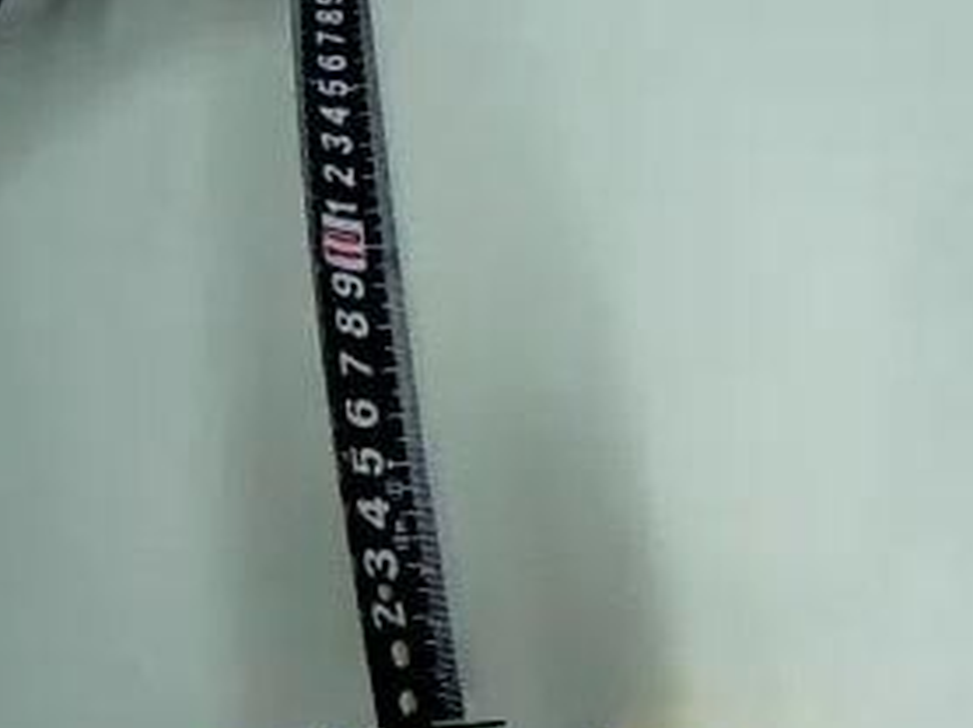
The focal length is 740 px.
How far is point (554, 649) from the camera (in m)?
0.137
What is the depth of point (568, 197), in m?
0.160
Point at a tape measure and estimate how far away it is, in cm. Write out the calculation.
Position in the image: (386, 488)
Edge pixels: (320, 331), (403, 320)
Apparent size = √((403 - 320)² + (331 - 320)²) = 84 px
Physical size ≈ 1.8 cm
Distance from the camera = focal length · physical size / apparent size = 740 · 1.8 / 84 = 15.9 cm
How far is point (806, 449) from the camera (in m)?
0.131
